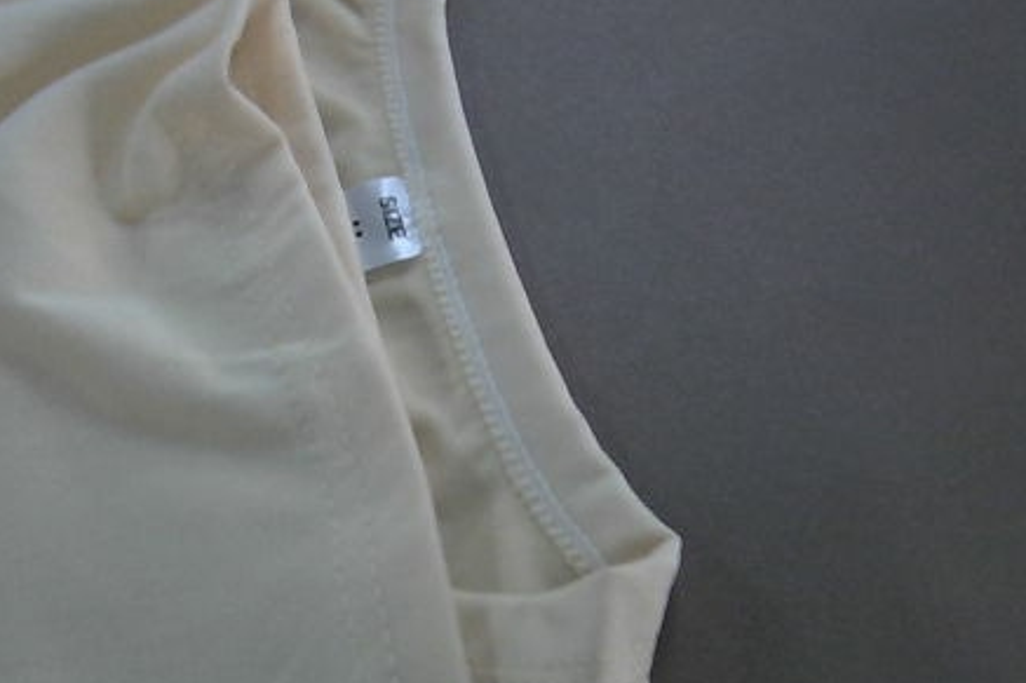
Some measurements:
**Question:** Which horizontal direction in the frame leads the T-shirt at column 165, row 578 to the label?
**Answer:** Right.

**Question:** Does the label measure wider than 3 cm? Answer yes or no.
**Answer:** No.

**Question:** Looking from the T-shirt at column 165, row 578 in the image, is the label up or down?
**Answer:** Up.

